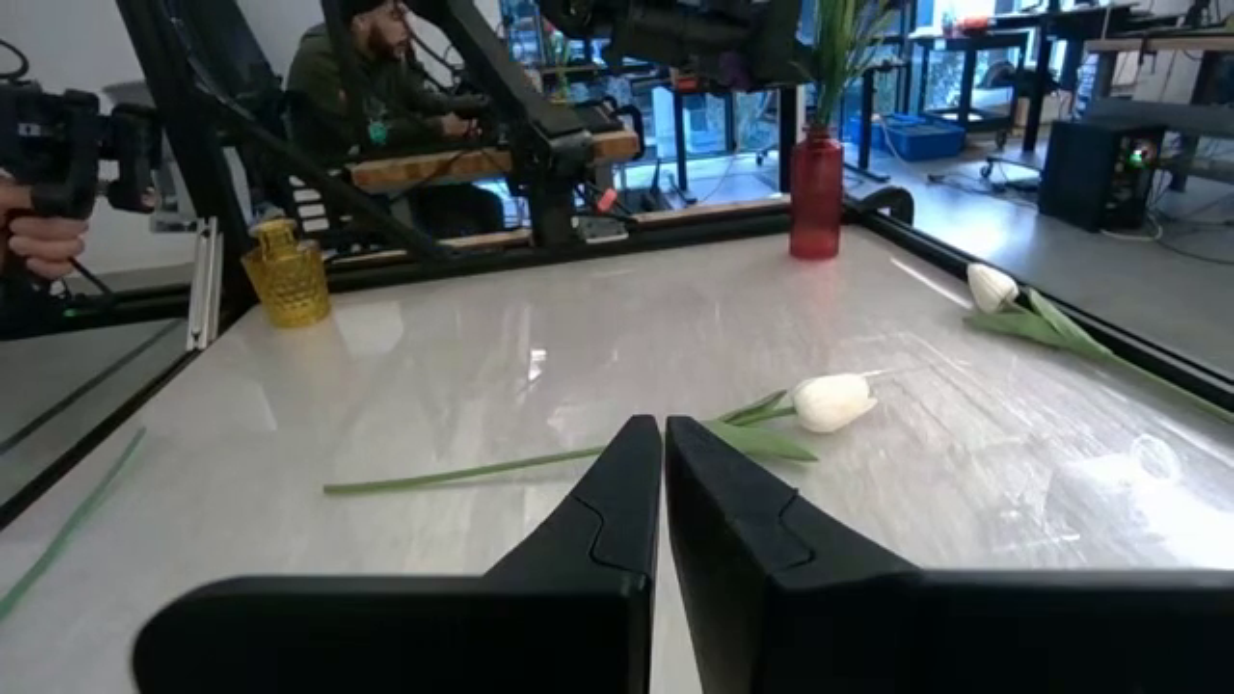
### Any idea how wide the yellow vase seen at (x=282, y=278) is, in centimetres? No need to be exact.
7 cm

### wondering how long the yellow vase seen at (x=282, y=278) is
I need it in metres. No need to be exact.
0.11 m

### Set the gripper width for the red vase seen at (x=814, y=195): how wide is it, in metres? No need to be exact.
0.05 m

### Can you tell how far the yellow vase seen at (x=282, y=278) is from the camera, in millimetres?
616 mm

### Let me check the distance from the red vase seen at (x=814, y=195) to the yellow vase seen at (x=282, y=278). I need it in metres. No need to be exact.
0.54 m

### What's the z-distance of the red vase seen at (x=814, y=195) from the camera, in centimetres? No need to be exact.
64 cm

